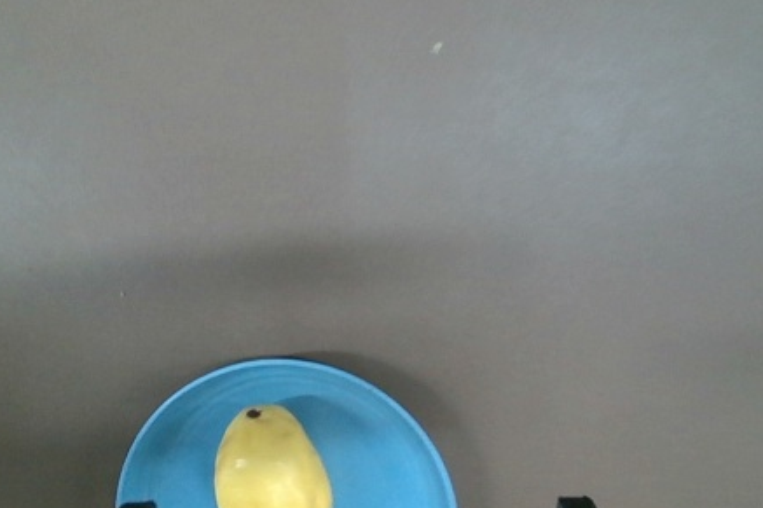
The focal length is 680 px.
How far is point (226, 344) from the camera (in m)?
0.397
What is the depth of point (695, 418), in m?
0.386
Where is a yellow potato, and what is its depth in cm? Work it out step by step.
Position in the image: (273, 493)
Opposite edges: (215, 488), (330, 488)
Apparent span = 330 - 215 = 115 px
Real span ≈ 6.0 cm
Distance from the camera = focal length × real span / apparent span = 680 × 6.0 / 115 = 35.5 cm
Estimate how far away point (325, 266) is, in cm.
38.8
